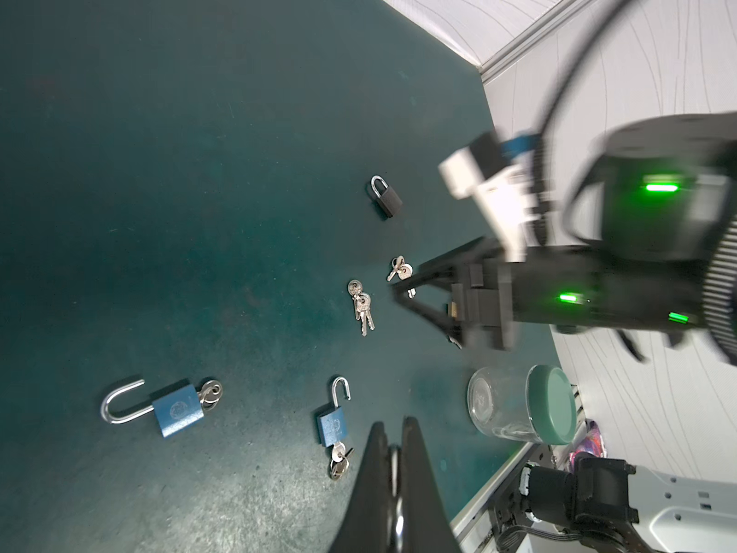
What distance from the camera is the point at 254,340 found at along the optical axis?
0.27 m

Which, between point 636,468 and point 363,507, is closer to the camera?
point 363,507

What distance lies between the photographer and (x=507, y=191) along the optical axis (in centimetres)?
21.5

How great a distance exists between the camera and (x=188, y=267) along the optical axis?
0.25 metres

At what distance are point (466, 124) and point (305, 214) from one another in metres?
0.45

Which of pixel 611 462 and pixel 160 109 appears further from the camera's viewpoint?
pixel 611 462

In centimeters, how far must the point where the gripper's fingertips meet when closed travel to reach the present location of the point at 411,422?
1.0

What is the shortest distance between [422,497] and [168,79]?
1.095ft

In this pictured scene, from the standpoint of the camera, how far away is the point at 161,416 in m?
0.21

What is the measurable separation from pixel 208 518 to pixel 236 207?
0.22 metres

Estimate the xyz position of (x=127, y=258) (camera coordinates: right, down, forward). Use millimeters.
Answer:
(-166, -12, 226)

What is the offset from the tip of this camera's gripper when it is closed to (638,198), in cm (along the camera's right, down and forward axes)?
(13.7, -8.6, 5.8)

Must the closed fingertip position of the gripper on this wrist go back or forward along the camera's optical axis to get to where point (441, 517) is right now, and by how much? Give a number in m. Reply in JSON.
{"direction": "back", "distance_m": 0.034}

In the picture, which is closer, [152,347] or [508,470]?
[152,347]

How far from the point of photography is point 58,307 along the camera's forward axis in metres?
0.20

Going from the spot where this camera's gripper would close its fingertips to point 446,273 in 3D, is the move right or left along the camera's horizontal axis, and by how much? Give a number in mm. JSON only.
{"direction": "right", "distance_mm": 54}

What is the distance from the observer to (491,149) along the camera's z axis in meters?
0.21

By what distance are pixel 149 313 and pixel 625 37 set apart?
84.4cm

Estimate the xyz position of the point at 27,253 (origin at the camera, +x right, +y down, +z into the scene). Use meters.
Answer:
(-0.202, -0.013, 0.198)

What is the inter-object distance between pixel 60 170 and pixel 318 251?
0.19 m

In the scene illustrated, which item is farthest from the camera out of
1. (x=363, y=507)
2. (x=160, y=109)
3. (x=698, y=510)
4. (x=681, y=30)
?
(x=681, y=30)

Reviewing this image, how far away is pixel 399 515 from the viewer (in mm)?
62

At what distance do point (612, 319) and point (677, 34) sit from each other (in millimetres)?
641

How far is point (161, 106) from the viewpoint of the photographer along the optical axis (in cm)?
26.0

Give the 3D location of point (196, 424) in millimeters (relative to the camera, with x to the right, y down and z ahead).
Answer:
(-121, 97, 232)

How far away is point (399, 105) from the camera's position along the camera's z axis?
47.1cm

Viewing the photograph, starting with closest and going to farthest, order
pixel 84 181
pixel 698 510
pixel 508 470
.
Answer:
pixel 84 181
pixel 698 510
pixel 508 470
